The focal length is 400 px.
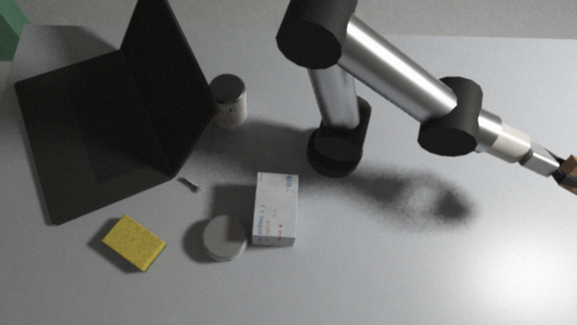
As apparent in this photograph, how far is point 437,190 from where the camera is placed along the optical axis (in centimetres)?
86.2

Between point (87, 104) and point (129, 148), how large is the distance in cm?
14.8

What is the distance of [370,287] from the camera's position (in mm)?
771

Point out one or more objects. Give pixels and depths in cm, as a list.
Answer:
- can (230, 100): 79.0 cm
- laptop (117, 117): 86.7 cm
- sponge (134, 243): 74.9 cm

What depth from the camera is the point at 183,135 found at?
30.24 inches

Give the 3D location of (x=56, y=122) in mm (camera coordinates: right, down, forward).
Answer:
(-490, -84, 853)

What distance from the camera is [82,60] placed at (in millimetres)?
933

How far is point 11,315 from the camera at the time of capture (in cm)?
71.0

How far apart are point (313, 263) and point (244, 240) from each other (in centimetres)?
14.3

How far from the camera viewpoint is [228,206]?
0.82 meters

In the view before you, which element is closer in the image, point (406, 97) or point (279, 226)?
point (406, 97)

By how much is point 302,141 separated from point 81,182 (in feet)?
1.51

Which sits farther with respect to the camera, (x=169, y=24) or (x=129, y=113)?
(x=129, y=113)

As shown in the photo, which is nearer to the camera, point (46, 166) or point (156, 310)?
point (156, 310)

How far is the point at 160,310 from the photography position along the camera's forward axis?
729 mm

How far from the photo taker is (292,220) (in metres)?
0.74

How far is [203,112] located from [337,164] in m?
0.29

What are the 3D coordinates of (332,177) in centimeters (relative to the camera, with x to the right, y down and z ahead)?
(9.3, 3.2, 85.0)
